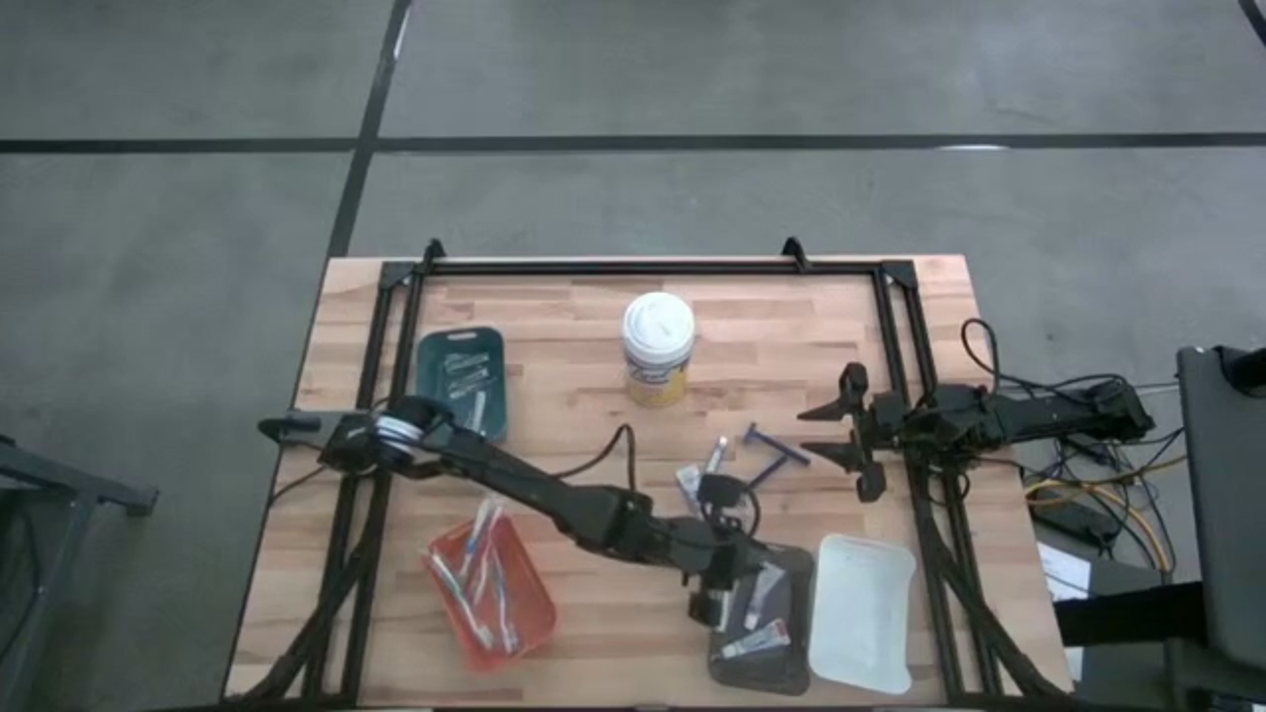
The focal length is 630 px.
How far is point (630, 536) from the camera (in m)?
0.722
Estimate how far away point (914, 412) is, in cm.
86.4
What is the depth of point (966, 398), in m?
0.787
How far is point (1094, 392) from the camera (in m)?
0.869
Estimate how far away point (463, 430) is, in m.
0.689
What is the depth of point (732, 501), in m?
0.795
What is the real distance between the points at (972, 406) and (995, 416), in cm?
10.0
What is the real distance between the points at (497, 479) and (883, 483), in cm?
48.7
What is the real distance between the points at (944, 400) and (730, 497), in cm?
29.3
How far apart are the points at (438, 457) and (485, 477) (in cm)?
5.5
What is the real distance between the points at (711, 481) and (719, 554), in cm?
11.2
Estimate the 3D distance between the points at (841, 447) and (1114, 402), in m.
0.383
